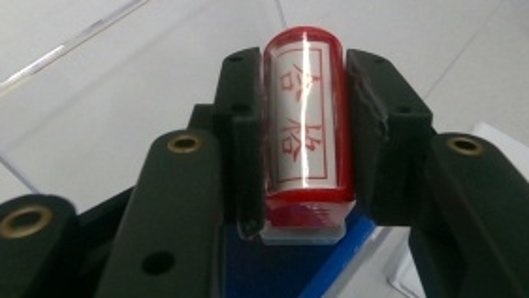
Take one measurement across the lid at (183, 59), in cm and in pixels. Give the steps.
Actual span ~ 18.0 cm
Endpoints: (10, 168), (278, 0)
Span in the image = sqrt((278 - 10)**2 + (168 - 0)**2) = 316 px
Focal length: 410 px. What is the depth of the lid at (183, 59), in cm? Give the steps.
Depth = focal length * actual span / span in the image = 410 * 18.0 / 316 = 23.4 cm
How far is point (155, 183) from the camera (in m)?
0.068
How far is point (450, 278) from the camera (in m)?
0.071
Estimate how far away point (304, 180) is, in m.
0.097
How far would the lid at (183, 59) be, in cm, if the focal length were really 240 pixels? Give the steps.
Depth = focal length * actual span / span in the image = 240 * 18.0 / 316 = 13.7 cm
